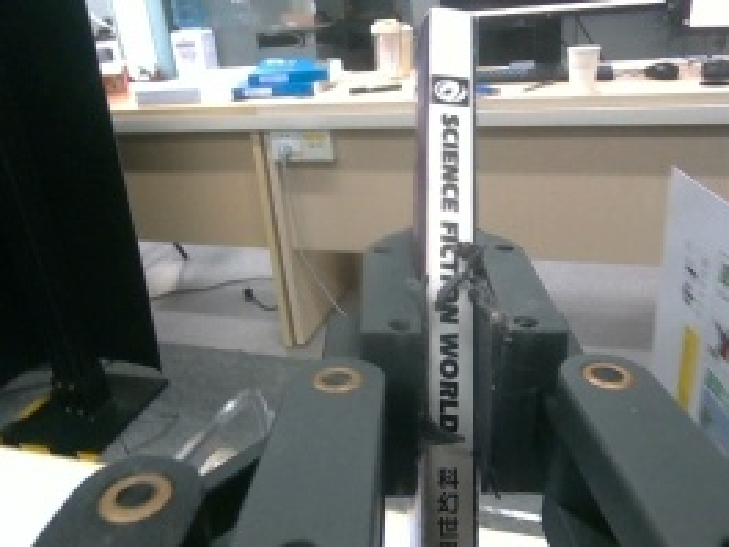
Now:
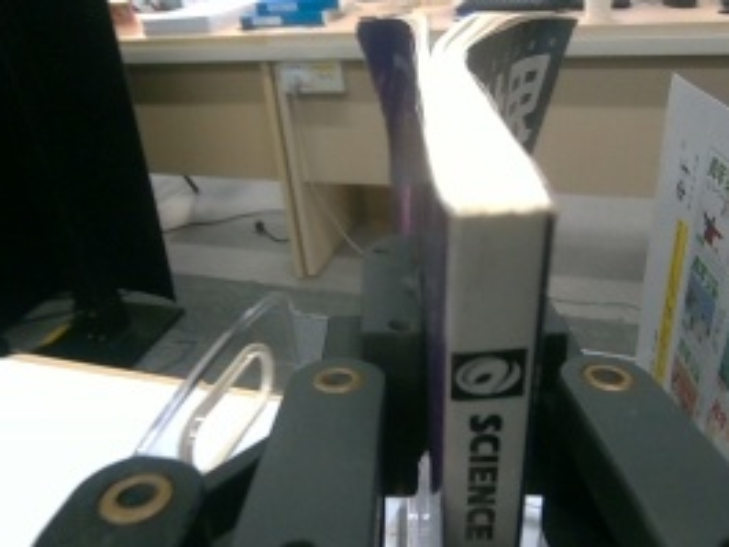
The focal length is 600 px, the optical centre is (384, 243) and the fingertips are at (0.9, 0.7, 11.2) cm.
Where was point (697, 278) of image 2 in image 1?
[713, 397]
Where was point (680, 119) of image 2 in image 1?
[684, 218]
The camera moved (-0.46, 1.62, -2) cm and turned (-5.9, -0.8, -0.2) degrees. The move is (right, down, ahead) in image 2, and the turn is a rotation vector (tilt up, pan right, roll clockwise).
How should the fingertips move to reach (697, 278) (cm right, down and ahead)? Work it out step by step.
Same point in image 1: (713, 397)
Lens distortion: small
Without the rotation = (713, 397) rotated by (5.9, 0.8, 0.2) degrees = (717, 335)
Shift in y = 335 - 278 = 57 px
Pixels from centre = 335 - 243 = 92 px
Depth = (focal length * move down - pixels from centre * move ahead) / shift = (600 * 1.62 - 92 * (-2)) / 57 = (972 - (-184)) / 57 = 1156 / 57 = 20.3 cm
Right of the camera = (x - centre x) * depth / focal length = (697 - 384) * 20.3 / 600 = 10.6 cm
Down from the camera = (y - centre y) * depth / focal length = (278 - 243) * 20.3 / 600 = 1.2 cm
From the fingertips = (right, down, depth) - fingertips = (10.6, 1.2, 20.3) - (0.9, 0.7, 11.2) = (9.7, 0.5, 9.1) cm
Would the fingertips close on that exact spot? no
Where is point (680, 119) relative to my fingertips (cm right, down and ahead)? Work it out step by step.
Same point in image 1: (684, 218)
Lens distortion: small
Without the rotation = (684, 218) rotated by (5.9, 0.8, 0.2) degrees = (698, 156)
Shift in y = 156 - 119 = 37 px
Pixels from centre = 156 - 243 = -87 px
Depth = (focal length * move down - pixels from centre * move ahead) / shift = (600 * 1.62 - (-87) * (-2)) / 37 = (972 - 174) / 37 = 798 / 37 = 21.6 cm
Right of the camera = (x - centre x) * depth / focal length = (680 - 384) * 21.6 / 600 = 10.7 cm
Down from the camera = (y - centre y) * depth / focal length = (119 - 243) * 21.6 / 600 = -4.5 cm
From the fingertips = (right, down, depth) - fingertips = (10.7, -4.5, 21.6) - (0.9, 0.7, 11.2) = (9.8, -5.2, 10.4) cm
Would the fingertips close on that exact spot? no
